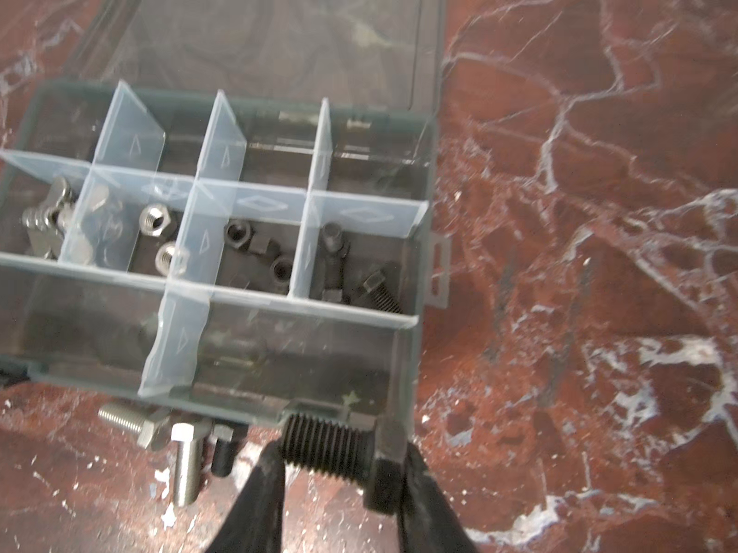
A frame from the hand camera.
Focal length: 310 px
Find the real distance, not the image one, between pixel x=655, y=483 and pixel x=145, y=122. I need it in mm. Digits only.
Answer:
424
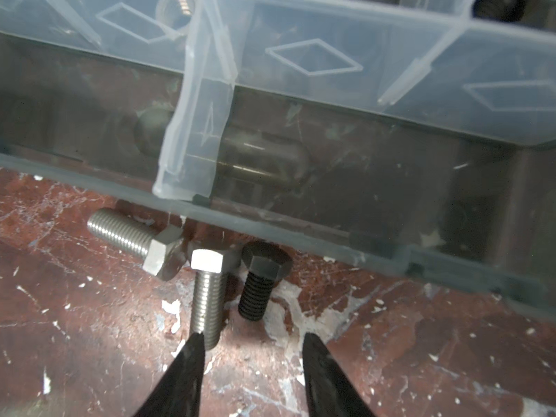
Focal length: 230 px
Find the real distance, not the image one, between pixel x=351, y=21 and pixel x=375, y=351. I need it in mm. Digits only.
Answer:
133
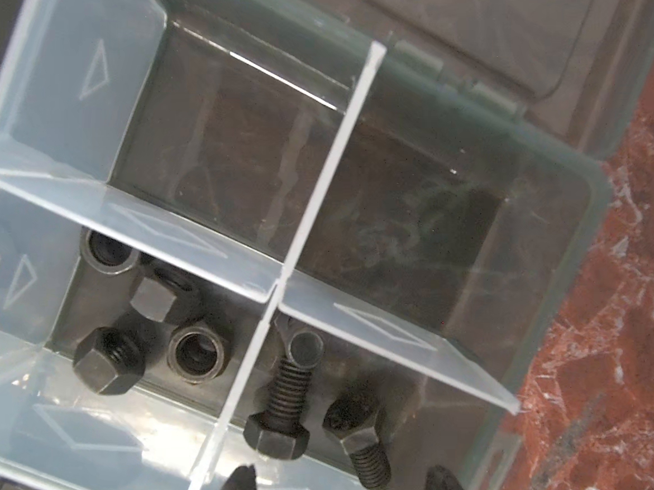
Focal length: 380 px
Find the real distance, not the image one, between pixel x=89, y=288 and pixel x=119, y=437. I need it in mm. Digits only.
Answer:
56
